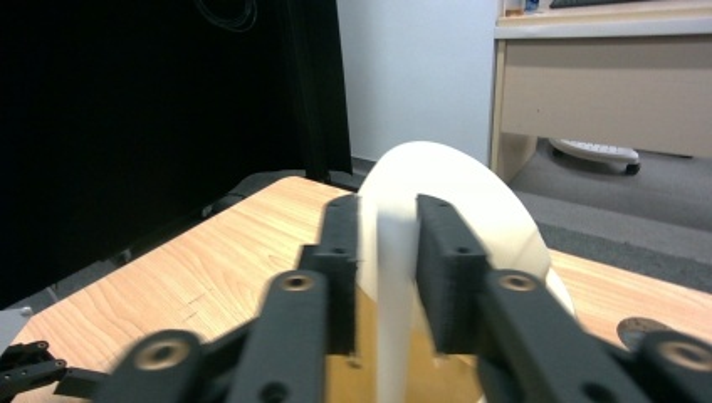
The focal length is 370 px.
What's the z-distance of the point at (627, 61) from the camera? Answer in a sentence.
The camera depth at the point at (627, 61) is 1.065 m.
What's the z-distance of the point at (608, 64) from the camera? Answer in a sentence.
The camera depth at the point at (608, 64) is 1.099 m.
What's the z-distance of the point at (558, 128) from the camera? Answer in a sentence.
The camera depth at the point at (558, 128) is 1.289 m.
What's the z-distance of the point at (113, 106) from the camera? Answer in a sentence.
The camera depth at the point at (113, 106) is 1.169 m.
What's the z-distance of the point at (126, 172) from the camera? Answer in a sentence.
The camera depth at the point at (126, 172) is 1.264 m.
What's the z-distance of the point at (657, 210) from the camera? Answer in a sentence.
The camera depth at the point at (657, 210) is 1.365 m.
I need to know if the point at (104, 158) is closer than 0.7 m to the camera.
nope
